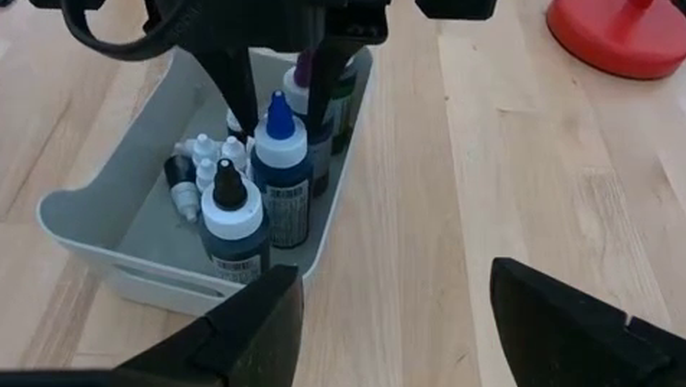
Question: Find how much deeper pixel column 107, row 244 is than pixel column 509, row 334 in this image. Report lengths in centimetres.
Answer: 18.9

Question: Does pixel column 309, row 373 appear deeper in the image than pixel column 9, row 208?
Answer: no

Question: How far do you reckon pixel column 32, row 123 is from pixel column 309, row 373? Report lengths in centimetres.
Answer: 27.5

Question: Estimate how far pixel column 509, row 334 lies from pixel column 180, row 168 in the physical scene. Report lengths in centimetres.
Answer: 26.5

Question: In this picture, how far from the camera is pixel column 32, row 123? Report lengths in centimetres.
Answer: 34.8

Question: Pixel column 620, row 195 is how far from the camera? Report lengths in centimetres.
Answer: 36.4

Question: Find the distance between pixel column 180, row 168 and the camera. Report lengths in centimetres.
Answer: 31.3

